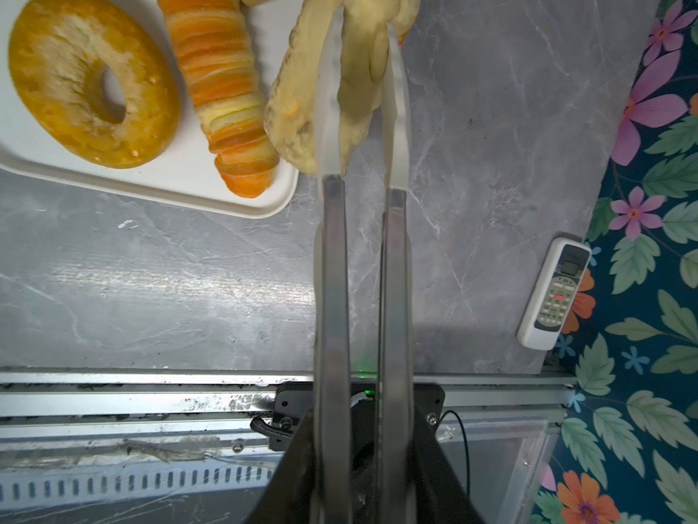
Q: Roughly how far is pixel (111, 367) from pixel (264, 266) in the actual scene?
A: About 15.8 cm.
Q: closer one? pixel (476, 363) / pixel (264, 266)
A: Pixel (264, 266).
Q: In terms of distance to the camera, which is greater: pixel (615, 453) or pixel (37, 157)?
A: Pixel (615, 453).
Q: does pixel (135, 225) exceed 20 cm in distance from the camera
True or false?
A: True.
